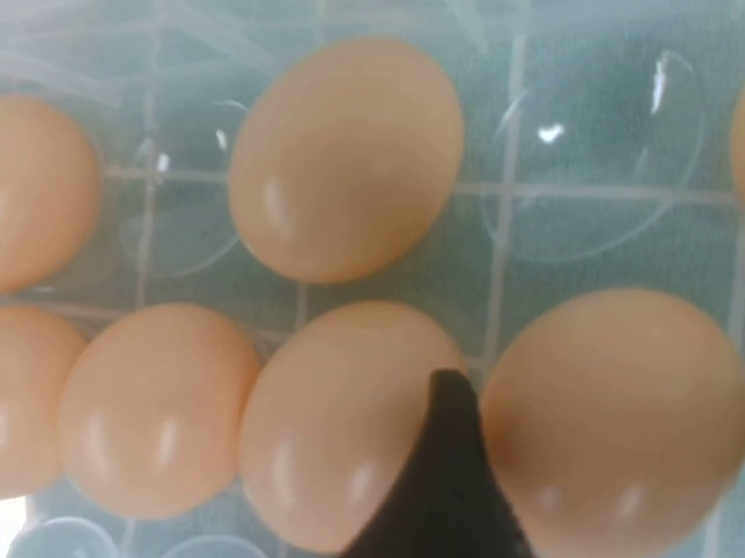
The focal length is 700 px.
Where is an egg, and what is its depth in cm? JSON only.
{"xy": [347, 154], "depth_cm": 13.1}
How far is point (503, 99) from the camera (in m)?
0.16
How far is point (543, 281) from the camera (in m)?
0.16
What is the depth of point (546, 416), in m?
0.11
